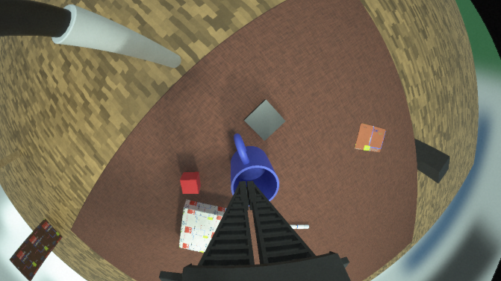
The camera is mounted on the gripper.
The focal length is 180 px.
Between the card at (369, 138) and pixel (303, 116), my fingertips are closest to pixel (303, 116).
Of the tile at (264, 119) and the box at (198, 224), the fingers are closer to the tile.
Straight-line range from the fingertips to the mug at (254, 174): 125mm.
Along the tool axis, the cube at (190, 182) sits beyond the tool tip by 86mm.
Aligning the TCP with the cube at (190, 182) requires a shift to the left.
